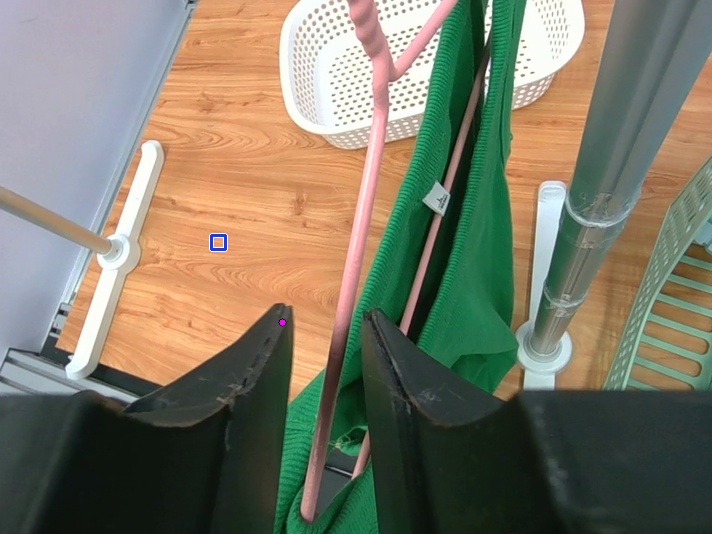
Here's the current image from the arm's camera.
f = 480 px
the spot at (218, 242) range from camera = 67.3 cm
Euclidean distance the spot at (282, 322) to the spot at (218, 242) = 57.6 cm
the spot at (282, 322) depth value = 12.7 cm
